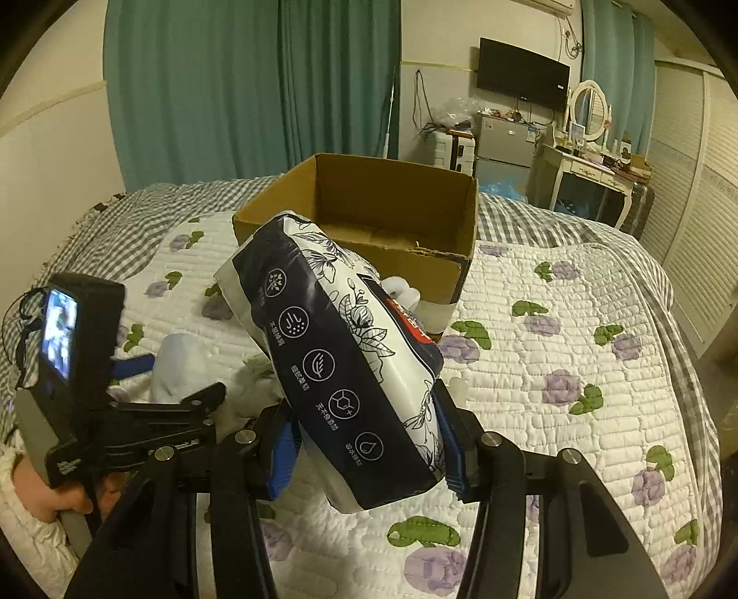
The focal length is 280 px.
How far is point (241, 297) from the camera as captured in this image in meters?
0.11

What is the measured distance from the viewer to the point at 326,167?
355mm

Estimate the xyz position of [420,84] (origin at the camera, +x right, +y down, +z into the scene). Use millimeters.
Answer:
(383, -1630, 1562)

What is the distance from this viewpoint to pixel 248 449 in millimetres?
70

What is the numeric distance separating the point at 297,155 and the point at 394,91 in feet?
3.05

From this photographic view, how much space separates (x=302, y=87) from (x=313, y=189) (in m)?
2.08

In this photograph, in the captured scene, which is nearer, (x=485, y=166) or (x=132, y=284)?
(x=132, y=284)

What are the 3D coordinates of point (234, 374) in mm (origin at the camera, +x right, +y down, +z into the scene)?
(-129, 64, 248)

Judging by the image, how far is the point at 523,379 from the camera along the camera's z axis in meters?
0.24

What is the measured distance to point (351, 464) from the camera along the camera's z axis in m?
0.09

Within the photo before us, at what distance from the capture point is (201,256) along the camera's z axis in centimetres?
38.0

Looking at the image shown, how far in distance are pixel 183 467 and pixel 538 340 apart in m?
0.32

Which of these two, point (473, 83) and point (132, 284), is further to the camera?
point (473, 83)

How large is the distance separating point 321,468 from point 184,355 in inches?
6.91

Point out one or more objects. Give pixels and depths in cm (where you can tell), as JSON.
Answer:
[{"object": "TV", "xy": [524, 74]}, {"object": "black-and-white tissue pack", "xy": [342, 355], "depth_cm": 9.2}, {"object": "dressing table", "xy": [586, 171], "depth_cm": 134.3}, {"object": "open cardboard box", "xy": [369, 212], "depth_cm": 38.8}, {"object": "flowered quilt", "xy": [577, 369], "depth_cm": 23.2}]

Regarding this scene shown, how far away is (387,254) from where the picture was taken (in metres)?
0.21

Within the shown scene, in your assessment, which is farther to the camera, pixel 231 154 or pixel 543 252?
pixel 231 154

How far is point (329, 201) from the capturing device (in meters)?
0.39
